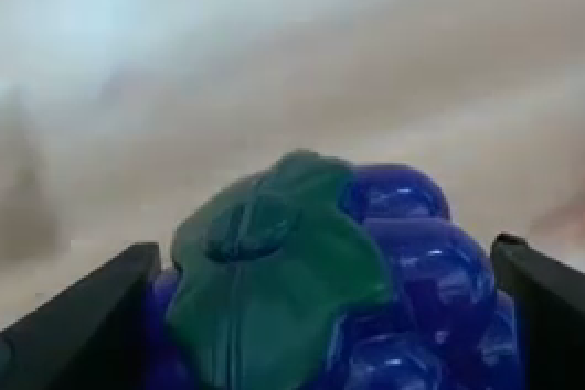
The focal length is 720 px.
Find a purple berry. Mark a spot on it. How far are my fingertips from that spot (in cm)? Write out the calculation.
Where the fingertips would meet: at (320, 275), depth ~ 11.0 cm
Purple berry: at (336, 347), depth ~ 7.3 cm
Ahead = object depth - fingertip depth = 7.3 - 11.0 = -3.7 cm
Right of the fingertips ~ -0.2 cm
Down from the fingertips ~ 0.1 cm
Straight-line distance = sqrt(ahead**2 + right**2 + down**2) = sqrt((-3.7)**2 + (-0.2)**2 + 0.1**2) = 3.7 cm
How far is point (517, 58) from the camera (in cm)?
19.3
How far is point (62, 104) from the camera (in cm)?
17.6
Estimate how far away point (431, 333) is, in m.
0.077
